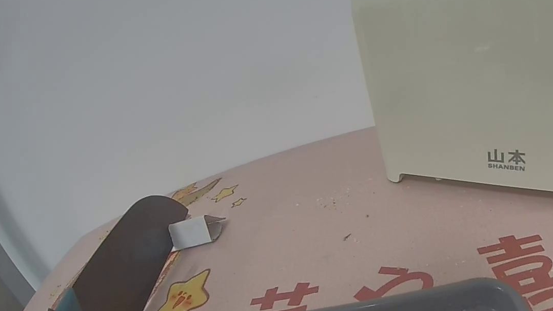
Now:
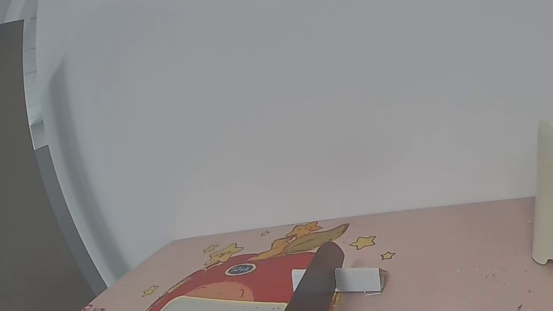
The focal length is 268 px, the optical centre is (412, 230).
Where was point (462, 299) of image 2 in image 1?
[288, 237]
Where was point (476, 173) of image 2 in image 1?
[348, 96]
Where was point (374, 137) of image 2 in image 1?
[231, 76]
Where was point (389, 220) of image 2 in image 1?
[258, 166]
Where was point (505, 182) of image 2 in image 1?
hidden
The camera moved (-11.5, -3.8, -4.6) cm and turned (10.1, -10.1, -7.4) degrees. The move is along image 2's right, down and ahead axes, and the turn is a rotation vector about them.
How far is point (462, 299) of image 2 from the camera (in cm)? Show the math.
In image 1: (288, 237)
Lens distortion: too large to triangulate
Estimated depth ~ 26.1 cm
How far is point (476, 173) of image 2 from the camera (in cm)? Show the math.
In image 1: (348, 96)
Lens distortion: too large to triangulate
Estimated depth ~ 45.6 cm
